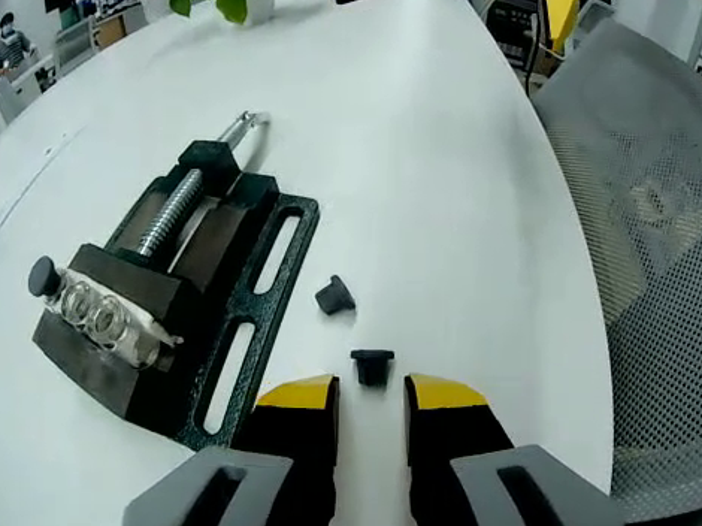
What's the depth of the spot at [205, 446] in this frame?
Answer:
108 mm
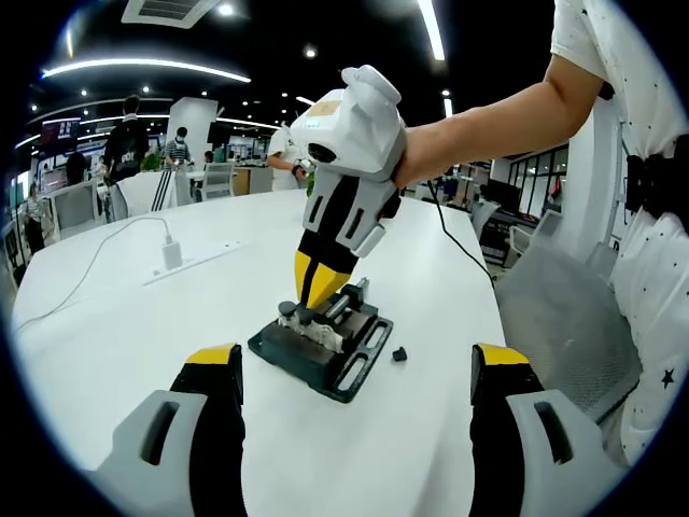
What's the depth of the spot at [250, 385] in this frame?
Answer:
186 mm
